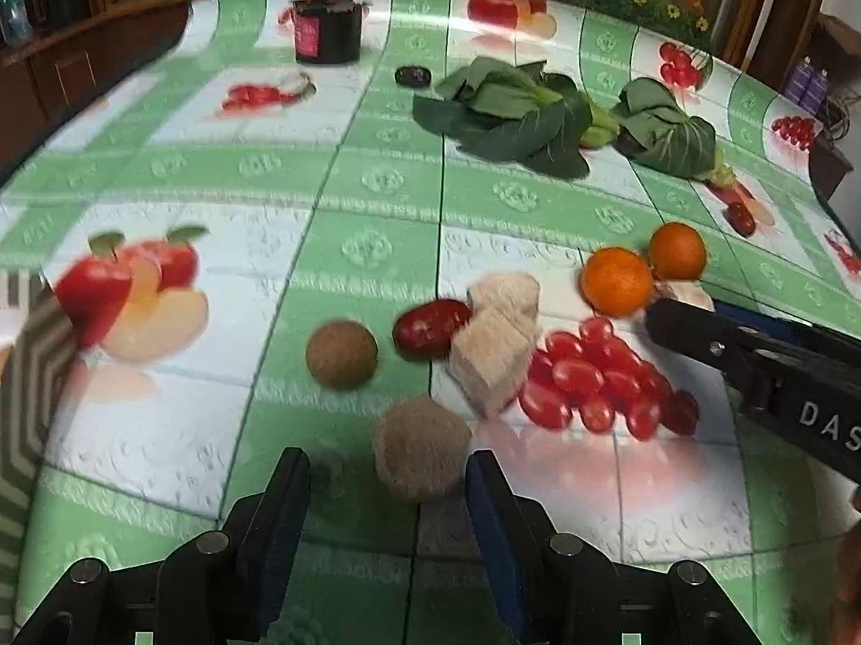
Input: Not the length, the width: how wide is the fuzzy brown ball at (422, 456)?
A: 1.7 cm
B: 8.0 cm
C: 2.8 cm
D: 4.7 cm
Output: C
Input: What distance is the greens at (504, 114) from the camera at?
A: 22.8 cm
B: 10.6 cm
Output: A
